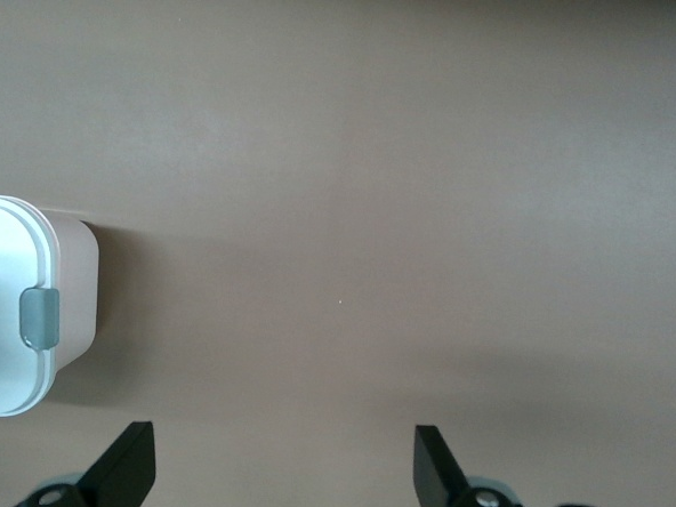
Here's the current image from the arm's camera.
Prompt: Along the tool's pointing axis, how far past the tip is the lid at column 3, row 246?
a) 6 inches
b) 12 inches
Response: b

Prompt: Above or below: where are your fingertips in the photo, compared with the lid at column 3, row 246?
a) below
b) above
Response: a

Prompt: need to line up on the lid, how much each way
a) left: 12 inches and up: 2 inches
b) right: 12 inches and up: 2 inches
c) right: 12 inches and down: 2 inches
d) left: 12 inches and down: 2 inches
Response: a

